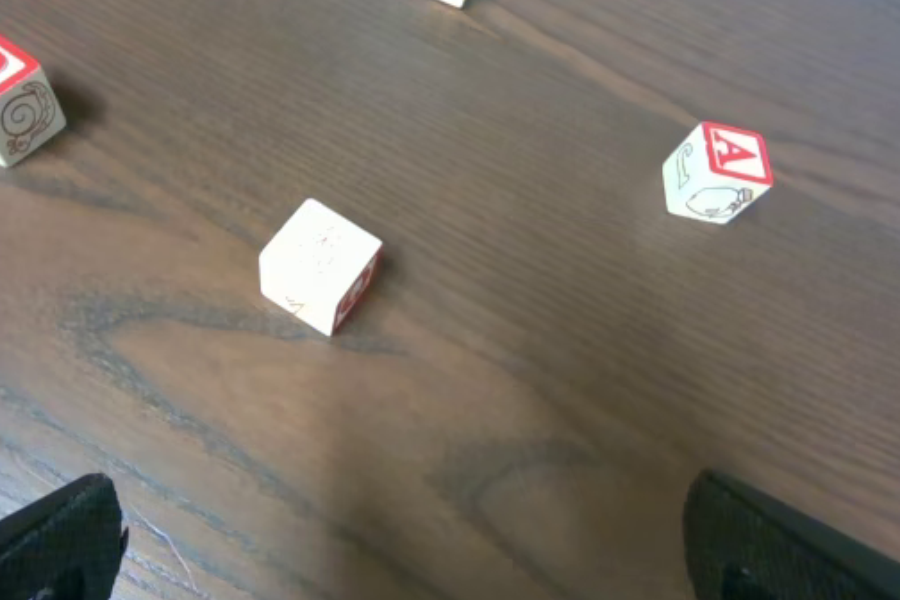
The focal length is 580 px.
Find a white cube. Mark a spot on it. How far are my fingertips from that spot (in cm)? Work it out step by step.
Where the fingertips would meet: at (391, 519), depth: about 9.5 cm
White cube: at (320, 254), depth: about 18.8 cm
Ahead = object depth - fingertip depth = 18.8 - 9.5 = 9.3 cm
Right of the fingertips: about -2.3 cm
Down from the fingertips: about -5.2 cm
Straight-line distance = sqrt(ahead^2 + right^2 + down^2) = sqrt(9.3^2 + (-2.3)^2 + (-5.2)^2) = 10.9 cm
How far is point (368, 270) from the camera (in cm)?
19.9
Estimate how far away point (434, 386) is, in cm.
20.8
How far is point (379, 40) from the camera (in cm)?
27.8
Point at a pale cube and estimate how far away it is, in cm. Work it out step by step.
Location: (716, 168)
Opposite edges: (666, 162), (770, 185)
Size in the image = sqrt((770 - 666)^2 + (185 - 162)^2) = 107 px
Actual size: about 4.4 cm
Depth = focal length * actual size / size in the image = 580 * 4.4 / 107 = 23.9 cm
